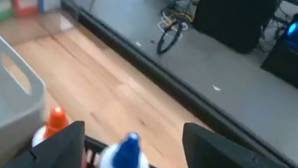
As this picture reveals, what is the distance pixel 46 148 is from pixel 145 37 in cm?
209.4

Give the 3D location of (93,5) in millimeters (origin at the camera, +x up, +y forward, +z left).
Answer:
(782, 2392, 554)

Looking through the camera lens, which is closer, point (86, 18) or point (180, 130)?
point (180, 130)

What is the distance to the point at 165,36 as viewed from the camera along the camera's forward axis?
2147mm

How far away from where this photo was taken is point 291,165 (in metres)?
0.266

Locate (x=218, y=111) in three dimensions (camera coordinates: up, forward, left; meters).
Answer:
(-0.033, 0.303, -0.081)

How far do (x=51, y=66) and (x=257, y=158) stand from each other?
299mm

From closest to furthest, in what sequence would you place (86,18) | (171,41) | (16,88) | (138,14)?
(16,88), (86,18), (171,41), (138,14)

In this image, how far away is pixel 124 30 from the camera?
7.030 feet

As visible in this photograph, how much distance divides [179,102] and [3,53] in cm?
21.5

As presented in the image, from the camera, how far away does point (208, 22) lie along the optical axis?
7.549ft

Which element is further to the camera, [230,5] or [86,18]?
[230,5]

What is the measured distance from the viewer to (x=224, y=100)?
1731mm

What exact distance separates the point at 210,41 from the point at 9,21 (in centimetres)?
211.4

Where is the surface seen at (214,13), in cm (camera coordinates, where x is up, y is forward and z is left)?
(61.3, 223.9, -56.7)

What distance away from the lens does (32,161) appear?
63 mm

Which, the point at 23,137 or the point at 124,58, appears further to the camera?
the point at 124,58

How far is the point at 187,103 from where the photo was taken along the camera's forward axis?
1.044 ft

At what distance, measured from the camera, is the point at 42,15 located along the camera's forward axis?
1.350 feet

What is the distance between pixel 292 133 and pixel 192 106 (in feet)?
5.238

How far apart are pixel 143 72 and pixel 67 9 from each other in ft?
0.652

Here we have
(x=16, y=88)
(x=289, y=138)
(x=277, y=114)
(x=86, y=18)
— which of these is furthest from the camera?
(x=277, y=114)

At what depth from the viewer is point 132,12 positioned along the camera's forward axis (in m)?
2.451
